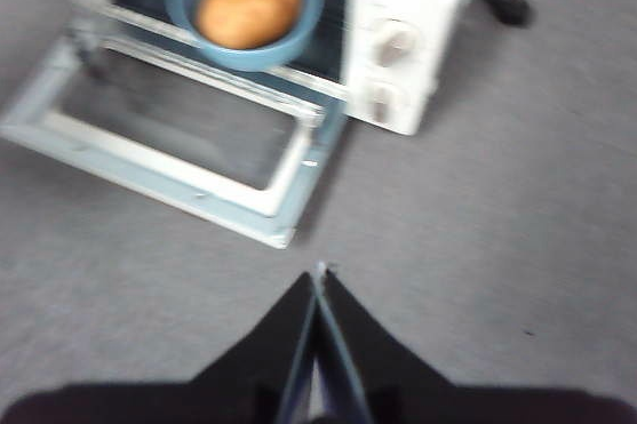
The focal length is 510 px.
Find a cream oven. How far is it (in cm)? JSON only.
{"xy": [125, 103], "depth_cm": 54.6}
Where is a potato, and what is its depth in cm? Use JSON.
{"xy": [247, 9], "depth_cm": 42.3}
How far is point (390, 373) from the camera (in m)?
0.082
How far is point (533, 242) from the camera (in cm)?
49.0
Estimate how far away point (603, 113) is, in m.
0.553
